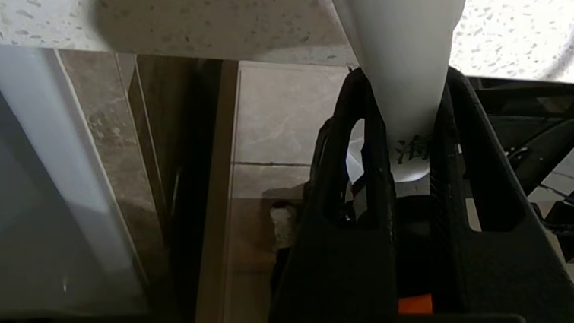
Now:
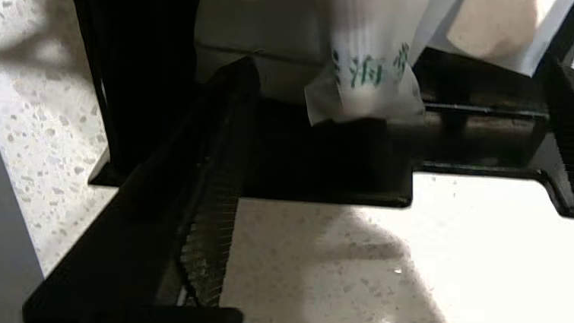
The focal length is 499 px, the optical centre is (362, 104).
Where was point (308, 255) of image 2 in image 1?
out of view
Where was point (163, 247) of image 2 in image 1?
on the gripper
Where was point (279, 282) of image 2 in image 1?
out of view
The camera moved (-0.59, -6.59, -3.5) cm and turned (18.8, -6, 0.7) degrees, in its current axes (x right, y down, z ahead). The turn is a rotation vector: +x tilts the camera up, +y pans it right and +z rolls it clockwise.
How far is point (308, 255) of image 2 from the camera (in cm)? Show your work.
Same point in image 1: out of view, so can't triangulate
Depth by eye ≈ 22.5 cm
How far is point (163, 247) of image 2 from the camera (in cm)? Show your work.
Same point in image 1: it moves with the camera, so can't triangulate
Depth by eye ≈ 7.8 cm
